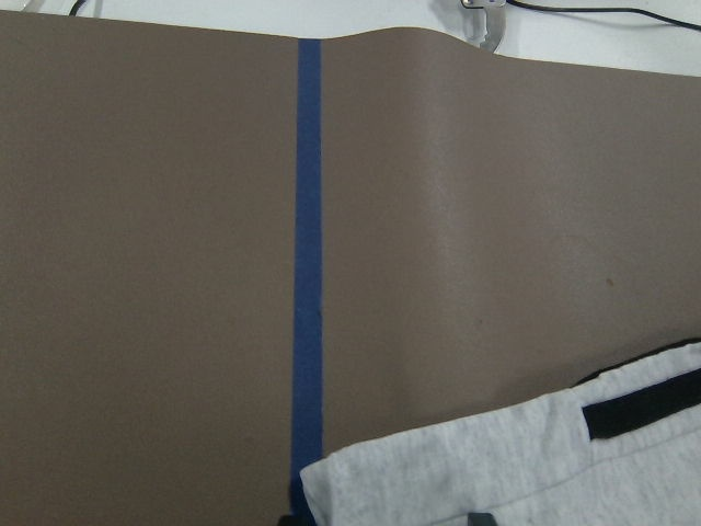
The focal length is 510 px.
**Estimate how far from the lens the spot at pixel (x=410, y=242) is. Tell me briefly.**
Estimated at 7.9 inches.

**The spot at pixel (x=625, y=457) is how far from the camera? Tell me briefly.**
Approximately 6.8 inches.

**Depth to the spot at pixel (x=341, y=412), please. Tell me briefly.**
6.7 inches.

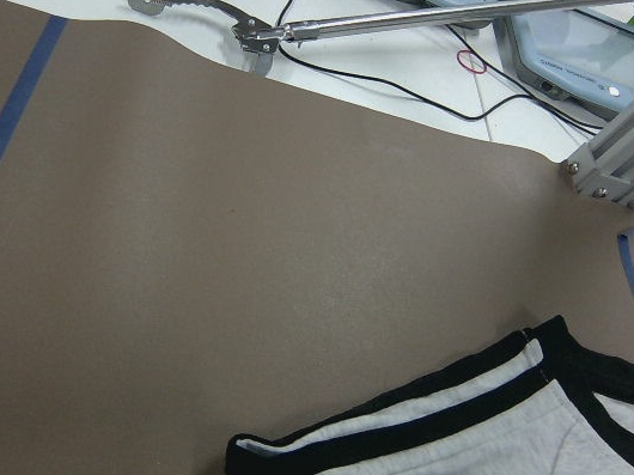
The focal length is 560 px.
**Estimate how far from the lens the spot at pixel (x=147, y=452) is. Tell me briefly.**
Estimated at 8.6 inches.

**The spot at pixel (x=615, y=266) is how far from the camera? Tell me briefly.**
Approximately 15.2 inches.

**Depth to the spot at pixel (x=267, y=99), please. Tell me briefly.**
14.1 inches.

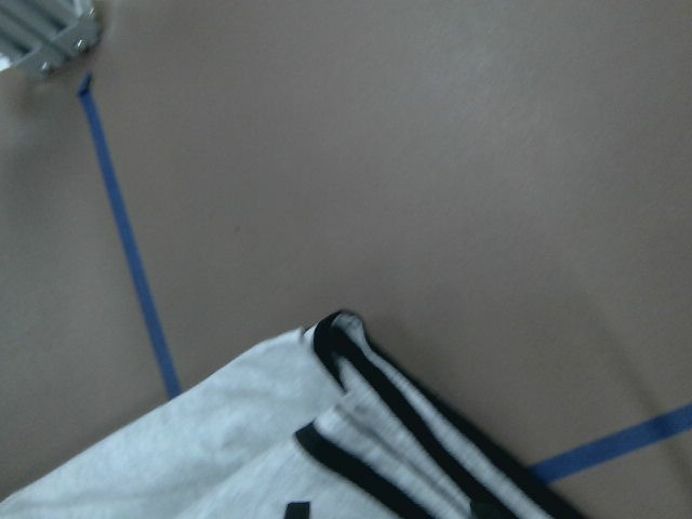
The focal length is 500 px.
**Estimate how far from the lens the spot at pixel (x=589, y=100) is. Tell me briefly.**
Estimated at 10.4 inches.

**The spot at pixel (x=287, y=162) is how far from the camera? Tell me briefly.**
Approximately 12.0 inches.

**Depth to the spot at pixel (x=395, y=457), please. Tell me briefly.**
9.9 inches.

